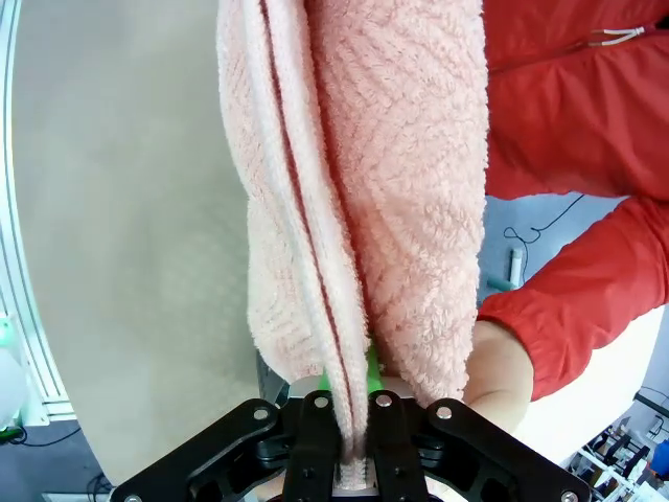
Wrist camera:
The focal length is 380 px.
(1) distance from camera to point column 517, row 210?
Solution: 186.7 cm
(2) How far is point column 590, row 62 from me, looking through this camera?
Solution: 29.1 cm
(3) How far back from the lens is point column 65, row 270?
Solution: 42.3 cm
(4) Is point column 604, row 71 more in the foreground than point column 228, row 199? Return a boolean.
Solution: true
